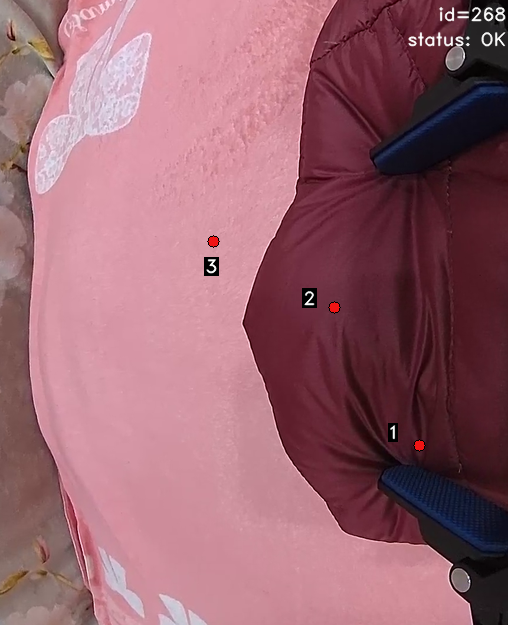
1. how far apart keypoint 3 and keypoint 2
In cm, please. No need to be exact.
12
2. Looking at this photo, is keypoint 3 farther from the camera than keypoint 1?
Yes.
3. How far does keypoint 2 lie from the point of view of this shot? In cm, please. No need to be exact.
10
